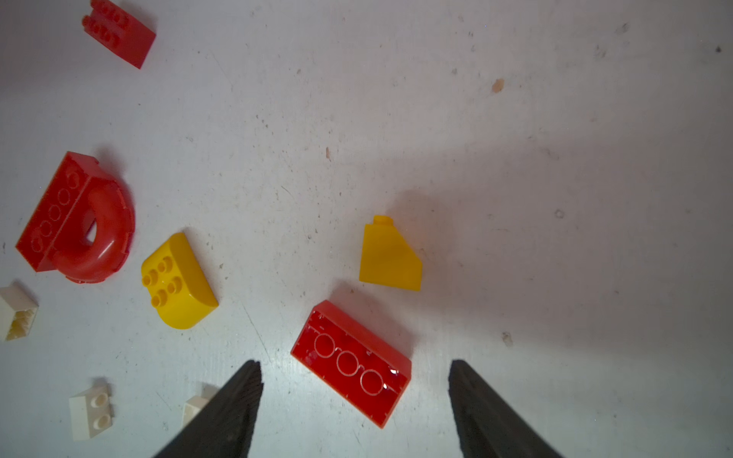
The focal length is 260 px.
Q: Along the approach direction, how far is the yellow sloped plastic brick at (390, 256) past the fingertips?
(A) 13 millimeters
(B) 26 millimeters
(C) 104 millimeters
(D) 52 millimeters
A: D
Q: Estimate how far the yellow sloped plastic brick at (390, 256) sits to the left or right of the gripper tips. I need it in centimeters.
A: right by 1.8 centimeters
